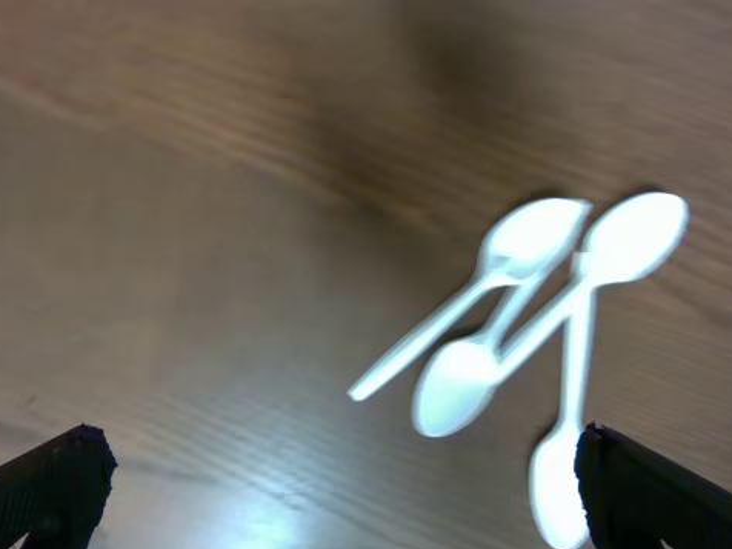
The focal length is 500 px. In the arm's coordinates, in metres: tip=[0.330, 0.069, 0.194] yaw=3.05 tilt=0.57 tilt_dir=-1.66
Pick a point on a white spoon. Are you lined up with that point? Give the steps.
White spoon: pixel (529, 236)
Going straight down, the gripper lands at: (334, 372)
Error right in the picture ~ 0.116 m
Error up in the picture ~ 0.083 m
Picture right, in the arm's axes = (cos(yaw), sin(yaw)) = (cos(3.05), sin(3.05)) = (-0.996, 0.091)
Picture up, in the arm's axes = (-sin(yaw), cos(yaw)) = (-0.091, -0.996)
Move = error right * picture right + error up * picture up = 0.116 * (-0.996, 0.091) + 0.083 * (-0.091, -0.996) = (-0.123, -0.072) m
Target = tip + move = (0.330, 0.069) + (-0.123, -0.072) = (0.207, -0.003) m
Length of the move = sqrt((-0.123)**2 + (-0.072)**2) = 0.143 m
Lined up (within 0.02 m)? 0.143 >= 0.02, so no
